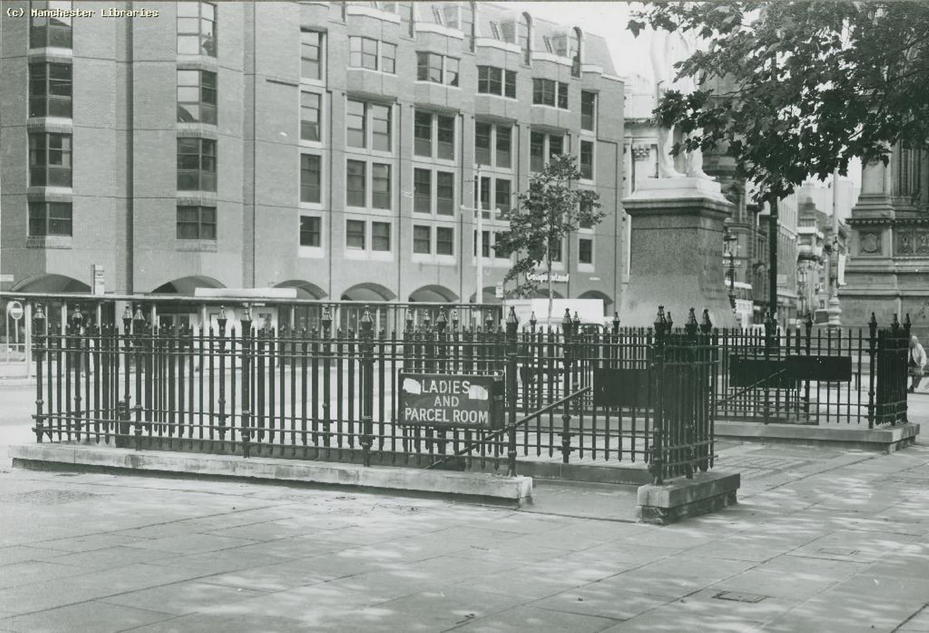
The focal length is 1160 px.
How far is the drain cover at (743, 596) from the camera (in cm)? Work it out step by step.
Endpoints: (715, 594), (764, 599)
Physical size ≈ 31.8 cm
Size in pixels = √((764 − 715)² + (599 − 594)²) = 49 px
Distance from the camera = focal length × physical size ÷ size in pixels = 1160 × 31.8 ÷ 49 = 752.8 cm
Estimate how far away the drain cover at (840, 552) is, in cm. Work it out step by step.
Endpoints: (818, 550), (857, 552)
Physical size ≈ 30.1 cm
Size in pixels = √((857 − 818)² + (552 − 550)²) = 39 px
Distance from the camera = focal length × physical size ÷ size in pixels = 1160 × 30.1 ÷ 39 = 895.3 cm
